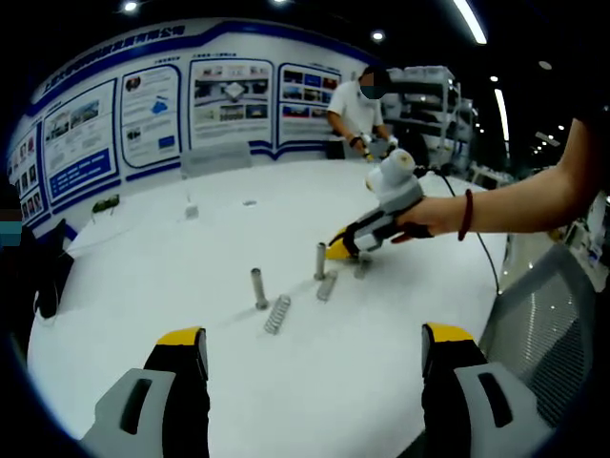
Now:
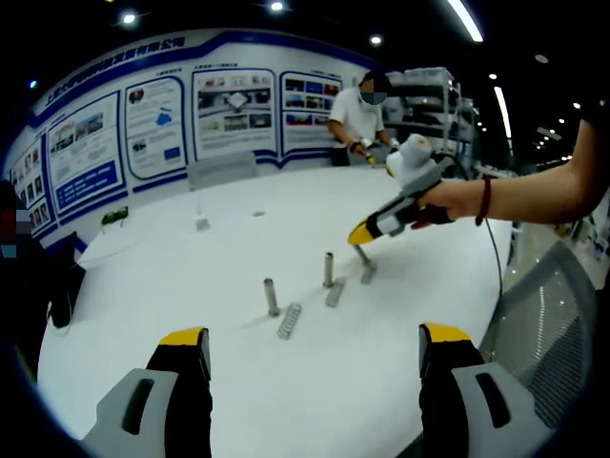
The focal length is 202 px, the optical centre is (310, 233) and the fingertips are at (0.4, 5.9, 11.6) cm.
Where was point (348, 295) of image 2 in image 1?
[340, 288]
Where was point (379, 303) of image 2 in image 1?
[373, 299]
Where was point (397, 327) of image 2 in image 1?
[392, 325]
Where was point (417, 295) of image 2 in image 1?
[412, 292]
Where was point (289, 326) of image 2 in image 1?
[277, 320]
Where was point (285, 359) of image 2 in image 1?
[276, 354]
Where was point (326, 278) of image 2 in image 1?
[317, 269]
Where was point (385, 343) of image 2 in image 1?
[379, 340]
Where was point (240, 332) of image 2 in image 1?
[228, 325]
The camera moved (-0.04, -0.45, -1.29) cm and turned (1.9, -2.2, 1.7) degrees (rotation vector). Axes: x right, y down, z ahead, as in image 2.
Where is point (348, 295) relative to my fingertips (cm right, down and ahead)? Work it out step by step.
Match in image 1: (340, 288)
Lens distortion: small
With the camera's turn undone = (340, 288) rotated by (-1.9, 2.2, -1.7) degrees = (350, 295)
Disparity in x = 350 - 348 = 2 px, too small to triangulate
Depth ~ 28.9 cm
Right of the camera ~ 5.7 cm
Down from the camera ~ 9.2 cm
From the fingertips = (right, down, depth) - fingertips = (5.7, 9.2, 28.9) - (0.4, 5.9, 11.6) = (5.3, 3.3, 17.3) cm
Between the fingers? no
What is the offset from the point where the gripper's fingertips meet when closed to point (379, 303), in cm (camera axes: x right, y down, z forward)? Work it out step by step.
Match in image 1: (373, 299)
Lens distortion: small
With the camera's turn undone = (373, 299) rotated by (-1.9, 2.2, -1.7) degrees = (384, 305)
Disparity in x = 384 - 379 = 5 px, too small to triangulate
Depth ~ 26.8 cm
Right of the camera ~ 10.0 cm
Down from the camera ~ 10.1 cm
From the fingertips = (right, down, depth) - fingertips = (10.0, 10.1, 26.8) - (0.4, 5.9, 11.6) = (9.6, 4.2, 15.2) cm
Between the fingers? no
